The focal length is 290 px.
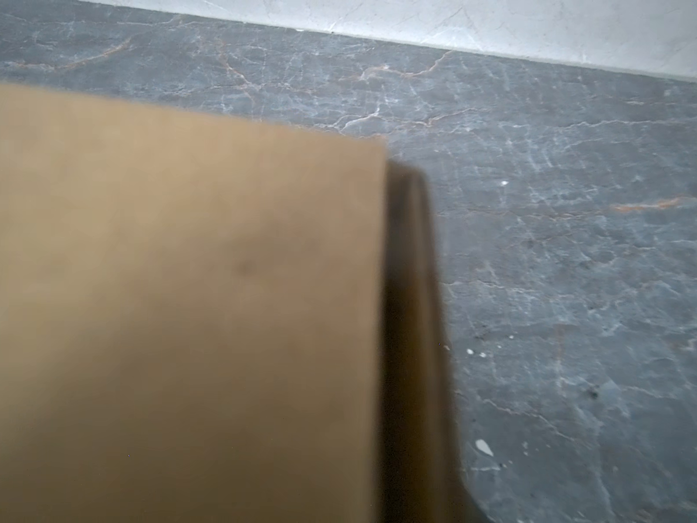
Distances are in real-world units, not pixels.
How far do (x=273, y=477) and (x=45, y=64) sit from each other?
0.45m

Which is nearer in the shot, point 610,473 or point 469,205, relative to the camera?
point 610,473

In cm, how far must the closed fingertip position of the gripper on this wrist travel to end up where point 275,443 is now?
6.2

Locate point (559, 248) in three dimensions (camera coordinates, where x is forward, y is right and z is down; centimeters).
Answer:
(21.3, 14.9, -0.8)

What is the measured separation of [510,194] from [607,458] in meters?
0.16

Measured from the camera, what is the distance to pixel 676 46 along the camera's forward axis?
307 millimetres

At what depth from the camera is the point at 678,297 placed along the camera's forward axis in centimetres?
19.9

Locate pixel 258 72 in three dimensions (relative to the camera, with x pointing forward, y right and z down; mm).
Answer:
(289, -91, -176)

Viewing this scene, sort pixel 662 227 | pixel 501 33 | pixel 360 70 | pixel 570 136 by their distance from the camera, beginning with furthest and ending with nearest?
pixel 501 33
pixel 360 70
pixel 570 136
pixel 662 227

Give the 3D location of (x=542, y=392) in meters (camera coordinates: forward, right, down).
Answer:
(0.171, 0.111, 0.071)

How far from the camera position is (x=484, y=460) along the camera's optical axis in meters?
0.16

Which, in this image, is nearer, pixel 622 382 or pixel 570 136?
pixel 622 382

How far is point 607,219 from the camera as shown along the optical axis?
22.5 cm

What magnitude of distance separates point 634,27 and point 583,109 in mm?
113

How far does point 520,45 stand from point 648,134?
151 millimetres

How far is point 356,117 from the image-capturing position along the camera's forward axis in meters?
0.27

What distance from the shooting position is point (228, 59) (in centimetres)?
29.6

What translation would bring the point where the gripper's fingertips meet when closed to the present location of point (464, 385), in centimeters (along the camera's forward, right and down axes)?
(7.7, 7.1, 1.6)

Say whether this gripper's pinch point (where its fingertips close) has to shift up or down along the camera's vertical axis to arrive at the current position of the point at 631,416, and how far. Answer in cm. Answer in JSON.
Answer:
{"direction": "down", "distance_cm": 3.0}

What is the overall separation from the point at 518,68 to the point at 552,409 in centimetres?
29.5

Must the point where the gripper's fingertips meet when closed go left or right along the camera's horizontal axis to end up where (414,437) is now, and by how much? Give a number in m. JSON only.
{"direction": "right", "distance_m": 0.025}

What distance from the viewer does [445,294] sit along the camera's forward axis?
0.640 ft

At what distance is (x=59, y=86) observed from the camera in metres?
0.28

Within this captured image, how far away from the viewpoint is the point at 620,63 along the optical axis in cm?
32.5

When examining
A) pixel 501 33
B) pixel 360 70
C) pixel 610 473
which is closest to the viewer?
pixel 610 473

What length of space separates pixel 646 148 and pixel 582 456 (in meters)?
0.25

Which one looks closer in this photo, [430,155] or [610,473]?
[610,473]
